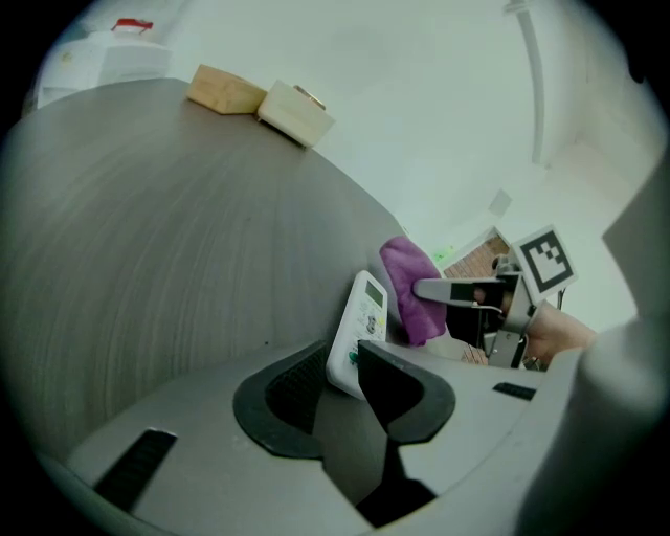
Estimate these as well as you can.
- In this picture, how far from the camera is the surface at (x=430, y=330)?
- I'd say 17.1 cm.
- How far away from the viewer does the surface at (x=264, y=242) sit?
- I'd estimate 13.3 cm.
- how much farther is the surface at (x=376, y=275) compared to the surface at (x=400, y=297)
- The surface at (x=376, y=275) is 4.8 cm farther back.
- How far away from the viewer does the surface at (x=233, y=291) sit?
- Roughly 9.3 cm.
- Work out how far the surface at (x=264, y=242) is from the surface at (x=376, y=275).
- The distance is about 18.1 cm.
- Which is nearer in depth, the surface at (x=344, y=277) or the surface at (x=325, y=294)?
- I'd say the surface at (x=325, y=294).
